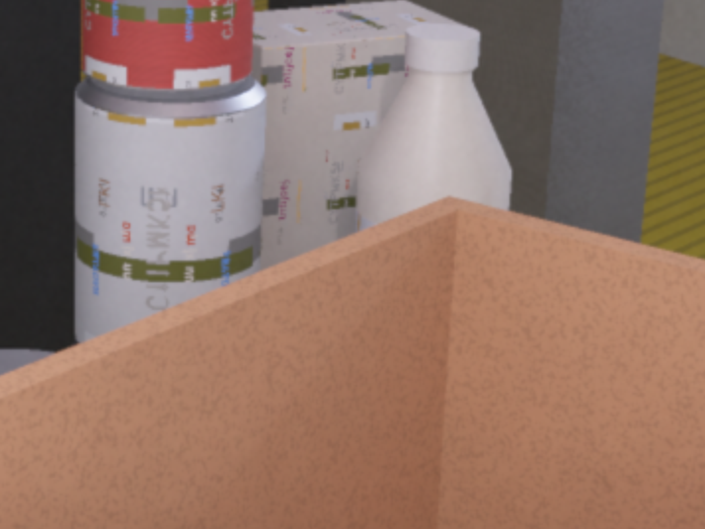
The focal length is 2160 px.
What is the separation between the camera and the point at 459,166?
0.881 metres

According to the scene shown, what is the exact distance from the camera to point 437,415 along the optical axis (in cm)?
75.3

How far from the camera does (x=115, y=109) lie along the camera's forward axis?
808 mm

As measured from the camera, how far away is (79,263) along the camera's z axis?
845 millimetres

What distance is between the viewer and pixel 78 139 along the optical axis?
0.831 metres

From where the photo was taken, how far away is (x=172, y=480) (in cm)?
63.4

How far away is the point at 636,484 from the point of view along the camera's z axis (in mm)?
716

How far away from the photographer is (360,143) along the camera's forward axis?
37.12 inches

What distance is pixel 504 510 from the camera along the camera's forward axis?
751mm
